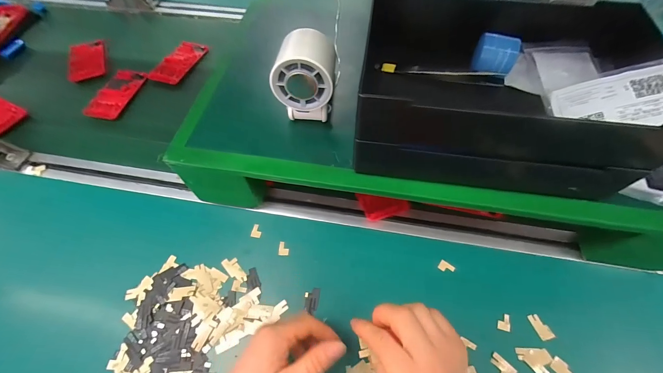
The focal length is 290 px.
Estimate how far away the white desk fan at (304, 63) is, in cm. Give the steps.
Endpoints: (303, 27), (302, 119)
Real size ≈ 9.9 cm
Apparent size = √((303 - 302)² + (119 - 27)²) = 92 px
Distance from the camera = focal length · real size / apparent size = 290 · 9.9 / 92 = 31.2 cm
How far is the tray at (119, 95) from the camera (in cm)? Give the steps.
Endpoints: (135, 71), (97, 118)
Real size ≈ 11.0 cm
Apparent size = √((135 - 97)² + (118 - 71)²) = 60 px
Distance from the camera = focal length · real size / apparent size = 290 · 11.0 / 60 = 53.2 cm
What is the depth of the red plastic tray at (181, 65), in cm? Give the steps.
Endpoints: (148, 78), (208, 47)
Real size ≈ 13.3 cm
Apparent size = √((208 - 148)² + (78 - 47)²) = 68 px
Distance from the camera = focal length · real size / apparent size = 290 · 13.3 / 68 = 56.7 cm
